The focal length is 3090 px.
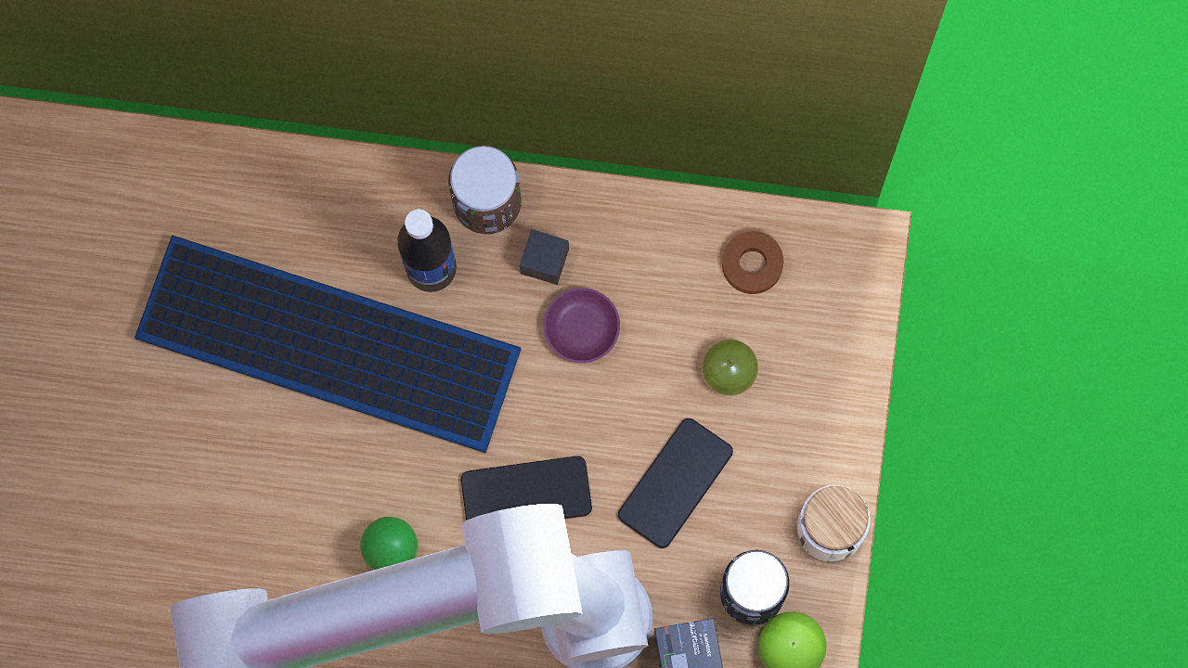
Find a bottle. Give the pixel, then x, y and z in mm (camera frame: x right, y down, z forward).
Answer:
(426, 251), at (-188, -92, 3477)

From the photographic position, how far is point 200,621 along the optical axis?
10.055 feet

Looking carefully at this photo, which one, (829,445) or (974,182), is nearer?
(829,445)

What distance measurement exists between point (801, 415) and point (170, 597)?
0.762 meters

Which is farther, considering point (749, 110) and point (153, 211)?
point (749, 110)

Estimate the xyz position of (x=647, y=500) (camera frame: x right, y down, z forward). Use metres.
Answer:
(0.062, 0.193, 3.580)

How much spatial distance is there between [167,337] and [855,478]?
81.9cm

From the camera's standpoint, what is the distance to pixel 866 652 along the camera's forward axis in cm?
449.9

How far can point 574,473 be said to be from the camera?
3.587m

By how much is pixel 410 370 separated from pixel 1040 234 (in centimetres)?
135.7

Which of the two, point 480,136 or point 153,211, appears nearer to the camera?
point 153,211

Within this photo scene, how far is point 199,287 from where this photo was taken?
3625 mm

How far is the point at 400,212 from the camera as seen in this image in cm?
365.7

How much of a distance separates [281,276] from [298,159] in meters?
0.148

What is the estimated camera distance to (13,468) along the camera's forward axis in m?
3.602

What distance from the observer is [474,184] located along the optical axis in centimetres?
353.8

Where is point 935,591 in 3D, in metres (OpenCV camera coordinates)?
(0.498, 0.376, 4.516)

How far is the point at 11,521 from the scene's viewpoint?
11.779ft

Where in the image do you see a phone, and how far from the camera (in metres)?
(675, 482), 3.584 metres
